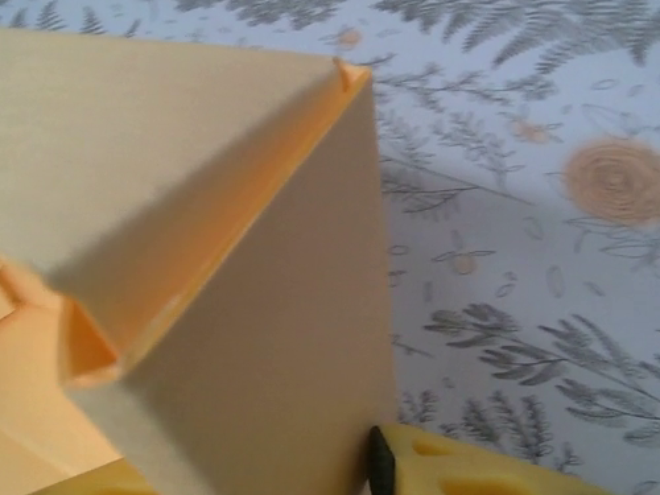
please estimate depth for the point at [473, 157]
23.6cm
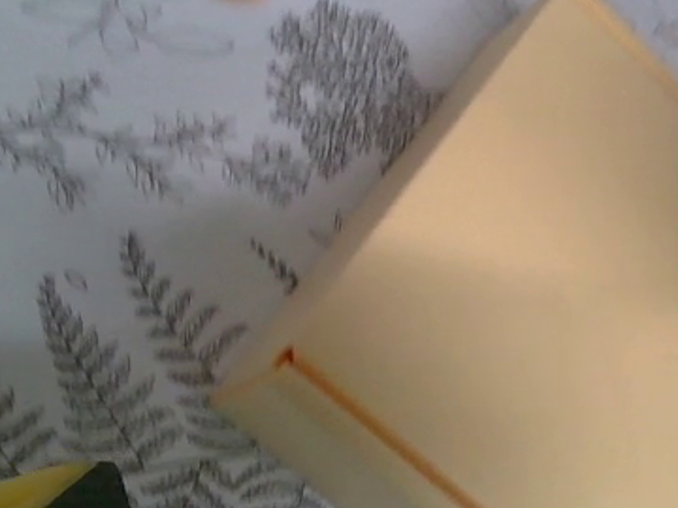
please estimate depth for the point at [452, 0]
24.1cm
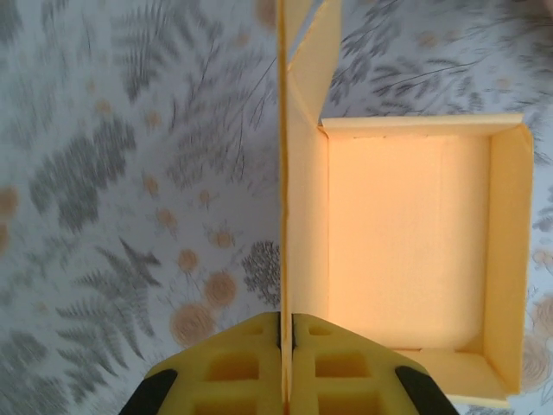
please estimate depth for the point at [338, 231]
22.7cm
